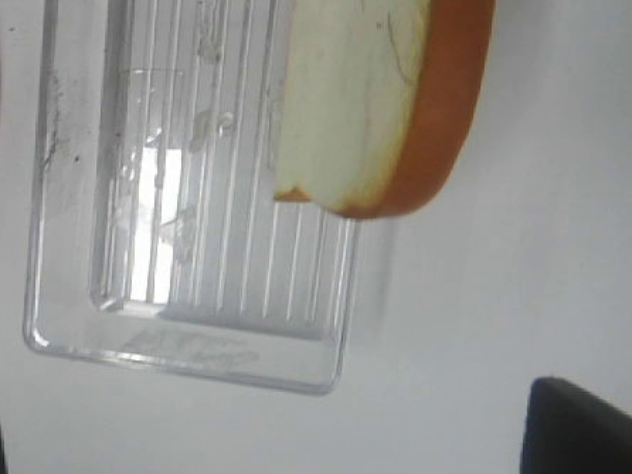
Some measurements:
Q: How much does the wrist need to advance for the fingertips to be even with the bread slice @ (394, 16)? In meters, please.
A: Roughly 0.106 meters.
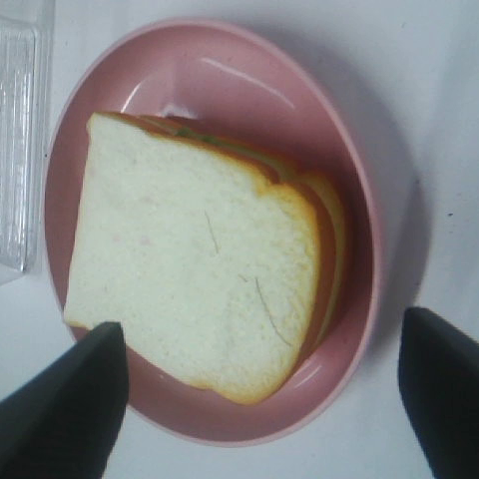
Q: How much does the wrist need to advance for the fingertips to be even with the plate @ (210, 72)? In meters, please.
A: Roughly 0.155 meters.
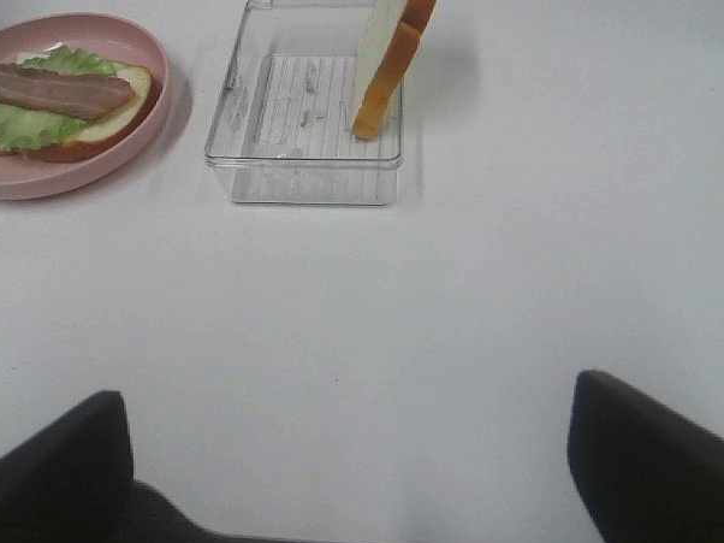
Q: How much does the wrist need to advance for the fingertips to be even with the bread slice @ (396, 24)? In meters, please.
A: Roughly 0.312 meters.
